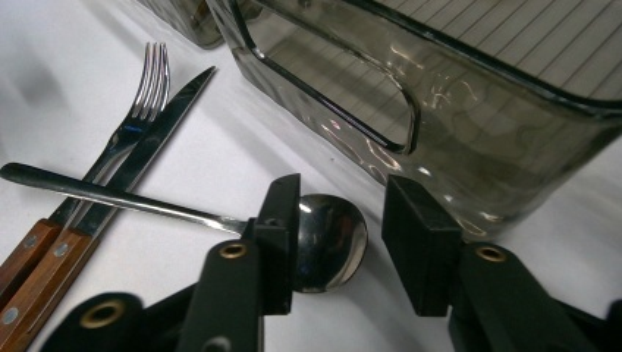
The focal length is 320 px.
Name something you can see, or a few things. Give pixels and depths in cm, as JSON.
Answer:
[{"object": "spoon", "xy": [323, 238], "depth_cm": 9.1}]

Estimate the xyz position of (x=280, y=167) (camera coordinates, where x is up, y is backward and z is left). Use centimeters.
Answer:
(0.4, -14.2, 1.3)

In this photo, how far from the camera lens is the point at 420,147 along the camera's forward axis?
3.47 inches

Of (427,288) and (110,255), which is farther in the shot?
(110,255)

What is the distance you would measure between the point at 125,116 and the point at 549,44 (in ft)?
0.714

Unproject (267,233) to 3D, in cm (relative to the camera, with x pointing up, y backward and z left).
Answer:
(-1.3, -6.9, 0.9)

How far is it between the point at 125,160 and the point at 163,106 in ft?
0.120

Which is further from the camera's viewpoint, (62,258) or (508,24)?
(508,24)

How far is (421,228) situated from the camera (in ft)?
0.228

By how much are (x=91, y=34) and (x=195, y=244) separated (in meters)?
0.200

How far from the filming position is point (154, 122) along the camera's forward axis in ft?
0.550

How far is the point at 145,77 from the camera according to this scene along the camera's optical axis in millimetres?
186

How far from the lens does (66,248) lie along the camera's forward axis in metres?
0.132

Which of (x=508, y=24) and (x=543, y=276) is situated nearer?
(x=543, y=276)

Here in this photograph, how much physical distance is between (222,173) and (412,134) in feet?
0.302

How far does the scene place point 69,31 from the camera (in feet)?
0.787

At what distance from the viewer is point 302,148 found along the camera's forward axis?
14.4cm

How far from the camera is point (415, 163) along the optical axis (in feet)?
0.283
